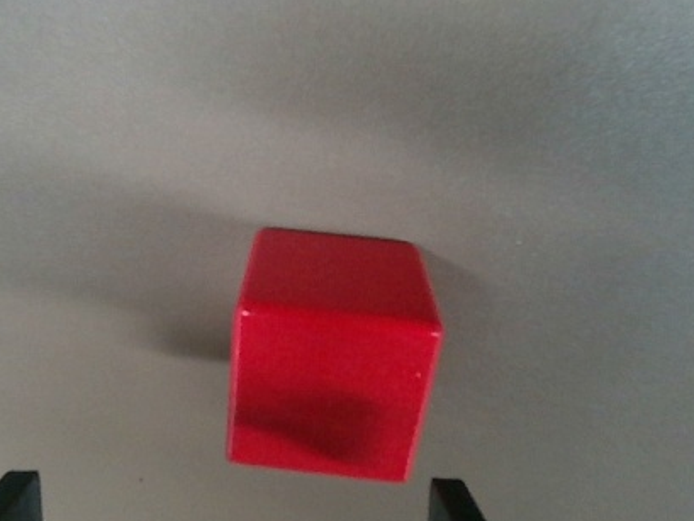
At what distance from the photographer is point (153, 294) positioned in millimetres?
210

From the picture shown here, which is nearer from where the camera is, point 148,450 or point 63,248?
point 63,248

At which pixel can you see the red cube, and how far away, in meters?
(335, 353), 0.165 meters

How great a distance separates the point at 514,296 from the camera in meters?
0.213

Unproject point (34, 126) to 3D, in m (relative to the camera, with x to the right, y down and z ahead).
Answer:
(-0.093, -0.040, 0.186)

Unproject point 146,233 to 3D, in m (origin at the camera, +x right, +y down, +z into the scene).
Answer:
(-0.063, -0.009, 0.202)

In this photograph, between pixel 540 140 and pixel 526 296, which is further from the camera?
pixel 526 296

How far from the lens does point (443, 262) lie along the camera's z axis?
20.8 cm

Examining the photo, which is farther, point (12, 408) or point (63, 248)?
point (12, 408)

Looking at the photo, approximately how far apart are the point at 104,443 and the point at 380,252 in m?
0.128

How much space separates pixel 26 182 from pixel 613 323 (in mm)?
189

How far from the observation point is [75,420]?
0.756 ft

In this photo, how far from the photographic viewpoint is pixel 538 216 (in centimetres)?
20.2

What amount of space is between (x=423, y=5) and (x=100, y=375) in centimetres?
15.8

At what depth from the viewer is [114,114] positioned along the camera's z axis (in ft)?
0.610

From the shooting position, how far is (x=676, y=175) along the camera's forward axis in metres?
0.198

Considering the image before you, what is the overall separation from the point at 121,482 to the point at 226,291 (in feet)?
0.310

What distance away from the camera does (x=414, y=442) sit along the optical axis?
0.577 ft
